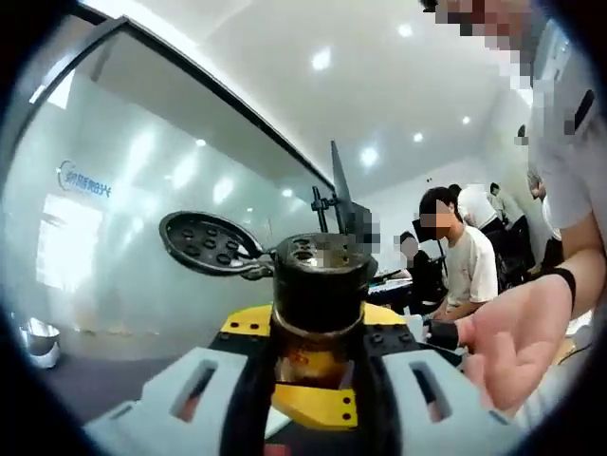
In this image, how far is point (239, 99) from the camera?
1245 mm

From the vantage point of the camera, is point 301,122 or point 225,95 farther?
point 301,122

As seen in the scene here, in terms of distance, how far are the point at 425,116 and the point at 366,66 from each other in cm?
110.4

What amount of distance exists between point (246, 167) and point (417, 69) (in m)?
1.779

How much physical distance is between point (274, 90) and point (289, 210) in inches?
39.76

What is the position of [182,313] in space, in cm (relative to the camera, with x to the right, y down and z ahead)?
(-46.0, 33.9, 56.4)

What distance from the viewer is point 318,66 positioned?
1.243 metres

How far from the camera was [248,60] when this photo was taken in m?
1.059

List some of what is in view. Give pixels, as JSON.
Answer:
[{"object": "dark glass pepper shaker", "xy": [320, 285]}]

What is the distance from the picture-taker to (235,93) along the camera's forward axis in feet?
3.967

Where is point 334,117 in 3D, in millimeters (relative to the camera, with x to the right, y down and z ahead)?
(252, -1016, 1803)

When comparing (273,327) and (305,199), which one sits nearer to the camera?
(273,327)

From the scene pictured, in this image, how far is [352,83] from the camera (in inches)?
56.56

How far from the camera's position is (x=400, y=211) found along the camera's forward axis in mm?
3305

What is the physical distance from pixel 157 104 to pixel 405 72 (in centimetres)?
193.0

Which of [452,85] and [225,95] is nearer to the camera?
[225,95]

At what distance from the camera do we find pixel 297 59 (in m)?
1.146

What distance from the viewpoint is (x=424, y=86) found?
4.819 feet
